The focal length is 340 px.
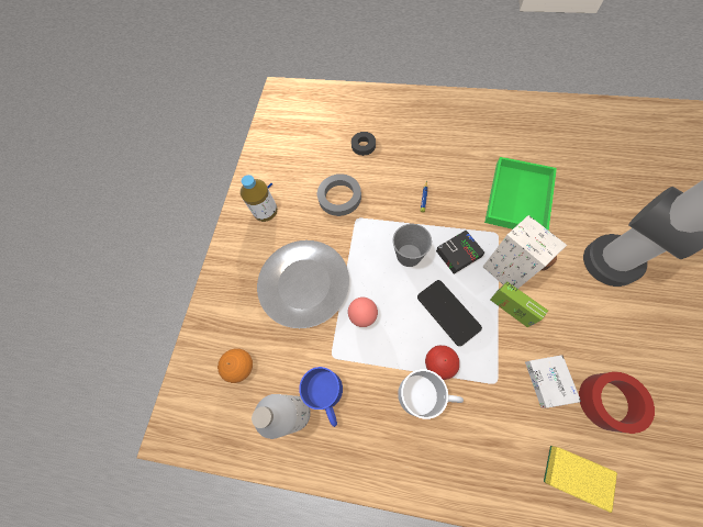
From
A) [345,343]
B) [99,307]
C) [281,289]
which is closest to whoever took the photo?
[345,343]

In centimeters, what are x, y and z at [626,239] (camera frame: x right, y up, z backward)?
(55.8, 4.8, -69.5)

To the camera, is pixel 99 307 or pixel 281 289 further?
pixel 99 307

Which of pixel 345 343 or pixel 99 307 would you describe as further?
pixel 99 307

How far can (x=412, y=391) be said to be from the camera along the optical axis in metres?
0.718

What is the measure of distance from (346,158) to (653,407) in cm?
86.9

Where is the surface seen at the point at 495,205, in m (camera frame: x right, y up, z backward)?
(0.367, 0.147, -0.871)

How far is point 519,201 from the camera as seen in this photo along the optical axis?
87.1cm

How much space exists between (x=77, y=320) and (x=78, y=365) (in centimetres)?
24.5

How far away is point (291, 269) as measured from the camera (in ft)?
2.763

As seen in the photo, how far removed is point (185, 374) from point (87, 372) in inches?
53.88

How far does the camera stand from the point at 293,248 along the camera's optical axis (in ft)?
2.800

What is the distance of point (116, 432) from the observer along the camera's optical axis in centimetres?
159.6

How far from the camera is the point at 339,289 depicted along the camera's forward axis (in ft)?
2.643

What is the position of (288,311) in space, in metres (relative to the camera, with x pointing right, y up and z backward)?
(-0.147, -0.111, -0.798)

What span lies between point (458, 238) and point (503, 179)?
0.233 metres

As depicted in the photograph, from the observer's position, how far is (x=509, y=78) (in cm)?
225.4

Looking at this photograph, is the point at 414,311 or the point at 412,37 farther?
the point at 412,37

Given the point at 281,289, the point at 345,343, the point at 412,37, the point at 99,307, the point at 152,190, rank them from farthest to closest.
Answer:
the point at 412,37 → the point at 152,190 → the point at 99,307 → the point at 281,289 → the point at 345,343

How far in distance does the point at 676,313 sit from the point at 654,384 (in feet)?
0.566

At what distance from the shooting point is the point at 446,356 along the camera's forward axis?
68.3 centimetres

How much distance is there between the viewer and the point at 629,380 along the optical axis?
657 mm

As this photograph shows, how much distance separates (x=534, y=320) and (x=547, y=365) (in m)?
0.093
